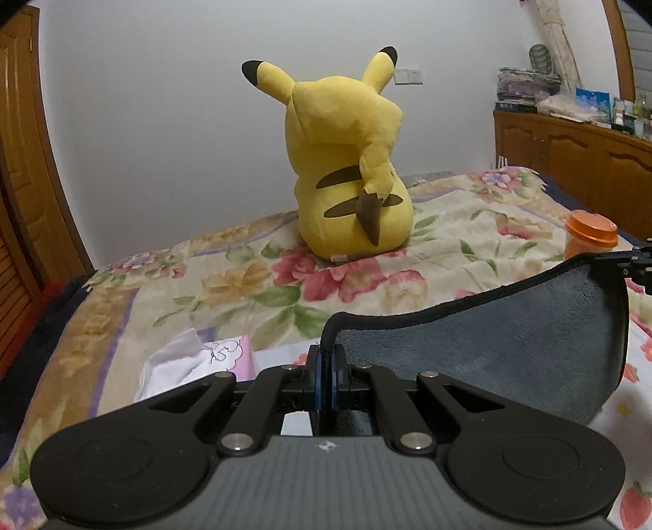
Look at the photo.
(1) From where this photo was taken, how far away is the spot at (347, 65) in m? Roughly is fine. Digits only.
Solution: 1.22
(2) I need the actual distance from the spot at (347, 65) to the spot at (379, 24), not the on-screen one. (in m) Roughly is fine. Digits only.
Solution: 0.32
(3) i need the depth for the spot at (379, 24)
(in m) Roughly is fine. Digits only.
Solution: 1.12
